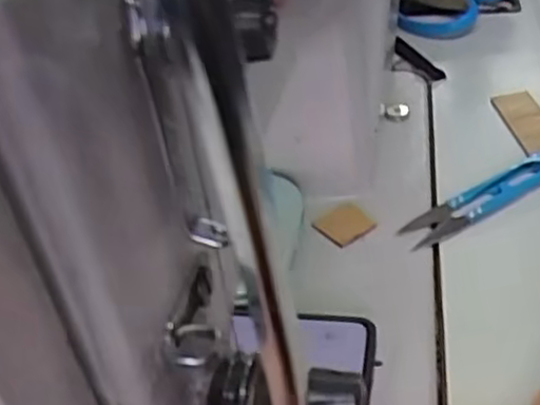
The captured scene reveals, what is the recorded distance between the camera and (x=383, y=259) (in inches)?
14.44

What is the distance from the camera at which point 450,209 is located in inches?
15.07

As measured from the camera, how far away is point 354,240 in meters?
0.376

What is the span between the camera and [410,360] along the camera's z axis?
1.012 ft

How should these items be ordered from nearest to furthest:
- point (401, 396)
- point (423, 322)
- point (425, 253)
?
1. point (401, 396)
2. point (423, 322)
3. point (425, 253)

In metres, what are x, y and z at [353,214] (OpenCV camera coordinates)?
(0.045, 0.006, 0.392)

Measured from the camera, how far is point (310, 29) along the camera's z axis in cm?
32.3

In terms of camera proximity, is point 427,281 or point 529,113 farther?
point 529,113

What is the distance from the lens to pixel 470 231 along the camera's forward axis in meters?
0.374

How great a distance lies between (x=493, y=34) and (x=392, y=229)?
23.9 cm

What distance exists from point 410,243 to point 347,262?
3.4 centimetres

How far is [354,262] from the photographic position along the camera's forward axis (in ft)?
1.202

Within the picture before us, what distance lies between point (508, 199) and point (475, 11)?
217 mm

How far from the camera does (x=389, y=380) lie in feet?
0.990

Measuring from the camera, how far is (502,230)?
1.241ft

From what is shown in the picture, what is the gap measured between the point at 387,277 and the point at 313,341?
0.193 ft

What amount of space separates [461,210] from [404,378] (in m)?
0.113

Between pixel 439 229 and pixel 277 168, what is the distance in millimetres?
90

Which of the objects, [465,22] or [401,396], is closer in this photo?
[401,396]

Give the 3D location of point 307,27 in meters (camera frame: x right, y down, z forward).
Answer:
(0.016, -0.076, 0.321)

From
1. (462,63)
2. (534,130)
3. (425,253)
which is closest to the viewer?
(425,253)

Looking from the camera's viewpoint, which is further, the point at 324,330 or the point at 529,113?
the point at 529,113

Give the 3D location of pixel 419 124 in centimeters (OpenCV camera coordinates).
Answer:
(9.6, -5.0, 47.0)
